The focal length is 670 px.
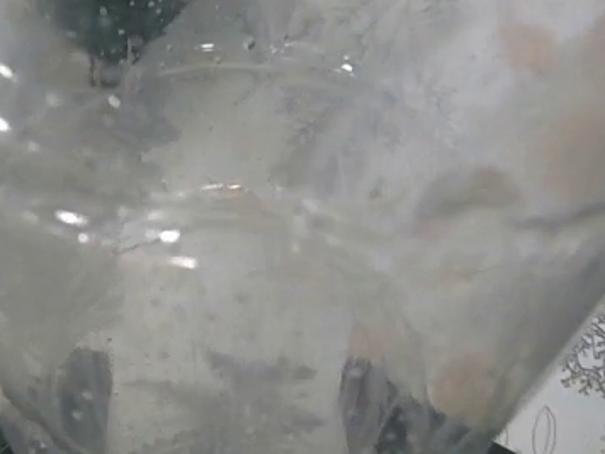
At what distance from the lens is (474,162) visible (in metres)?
0.279

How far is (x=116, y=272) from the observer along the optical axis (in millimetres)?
243

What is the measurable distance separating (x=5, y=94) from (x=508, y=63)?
8.09 inches

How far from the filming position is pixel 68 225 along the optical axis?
0.247 meters

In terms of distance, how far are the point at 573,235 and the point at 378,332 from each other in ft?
0.296

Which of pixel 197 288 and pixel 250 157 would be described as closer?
pixel 197 288

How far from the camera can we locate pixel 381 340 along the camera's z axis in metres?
0.258

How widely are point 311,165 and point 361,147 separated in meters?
0.021

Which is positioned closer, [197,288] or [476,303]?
[197,288]

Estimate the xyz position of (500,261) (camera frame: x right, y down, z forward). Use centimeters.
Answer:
(7.7, 1.4, 27.2)

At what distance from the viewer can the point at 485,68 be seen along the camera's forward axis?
29.1 cm

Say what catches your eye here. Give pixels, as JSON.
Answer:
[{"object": "clear bottle", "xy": [243, 301]}]

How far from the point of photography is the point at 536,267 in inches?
10.83

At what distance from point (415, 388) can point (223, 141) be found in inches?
4.80

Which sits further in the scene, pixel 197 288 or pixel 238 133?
pixel 238 133

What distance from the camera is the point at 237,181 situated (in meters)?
0.265

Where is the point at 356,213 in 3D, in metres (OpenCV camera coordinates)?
(0.021, -0.005, 0.268)

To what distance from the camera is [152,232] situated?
0.251 meters
